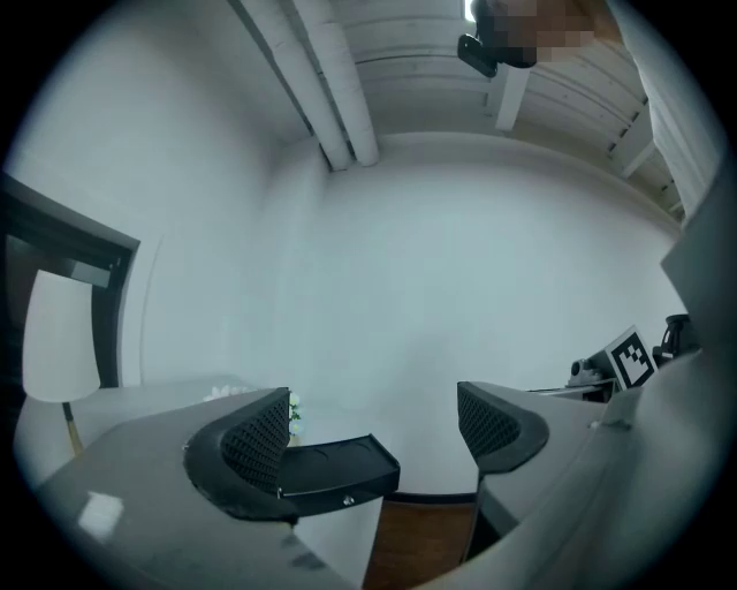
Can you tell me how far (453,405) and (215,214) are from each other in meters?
1.67

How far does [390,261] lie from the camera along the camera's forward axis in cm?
97.8

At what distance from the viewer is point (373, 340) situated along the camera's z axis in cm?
91.8

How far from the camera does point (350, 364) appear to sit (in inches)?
36.26

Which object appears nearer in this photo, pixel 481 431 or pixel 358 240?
pixel 481 431

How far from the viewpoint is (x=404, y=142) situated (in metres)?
1.10

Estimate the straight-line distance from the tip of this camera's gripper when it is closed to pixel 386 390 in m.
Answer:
0.87

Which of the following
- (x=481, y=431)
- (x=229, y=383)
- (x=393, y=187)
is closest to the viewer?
(x=481, y=431)

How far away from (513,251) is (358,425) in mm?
1181

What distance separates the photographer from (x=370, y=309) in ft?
3.14

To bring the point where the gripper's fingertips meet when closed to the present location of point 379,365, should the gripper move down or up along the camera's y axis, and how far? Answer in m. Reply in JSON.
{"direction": "down", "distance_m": 0.321}

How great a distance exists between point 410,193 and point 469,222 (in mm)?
423

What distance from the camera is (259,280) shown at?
91.5cm

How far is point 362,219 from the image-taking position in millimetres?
1075

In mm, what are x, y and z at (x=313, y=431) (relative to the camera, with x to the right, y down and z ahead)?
(-189, 461, 485)

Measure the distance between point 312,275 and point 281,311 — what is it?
318 millimetres

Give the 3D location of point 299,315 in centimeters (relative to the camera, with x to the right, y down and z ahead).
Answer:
(-42.1, 11.9, 100.3)

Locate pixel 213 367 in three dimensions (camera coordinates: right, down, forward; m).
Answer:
(-0.900, 0.413, 0.759)

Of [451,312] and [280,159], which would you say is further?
[280,159]

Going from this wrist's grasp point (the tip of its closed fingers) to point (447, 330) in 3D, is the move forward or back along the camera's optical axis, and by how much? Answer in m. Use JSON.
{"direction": "forward", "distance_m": 0.727}

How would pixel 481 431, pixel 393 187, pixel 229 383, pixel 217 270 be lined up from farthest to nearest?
pixel 393 187 → pixel 217 270 → pixel 229 383 → pixel 481 431

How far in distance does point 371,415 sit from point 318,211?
1.34 m

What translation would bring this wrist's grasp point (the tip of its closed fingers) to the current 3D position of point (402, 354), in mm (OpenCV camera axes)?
(162, 253, 758)

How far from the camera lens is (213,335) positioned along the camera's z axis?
0.79 m

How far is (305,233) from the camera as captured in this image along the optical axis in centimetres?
103.6

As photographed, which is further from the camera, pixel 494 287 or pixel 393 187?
pixel 393 187

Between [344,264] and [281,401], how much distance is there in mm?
1005
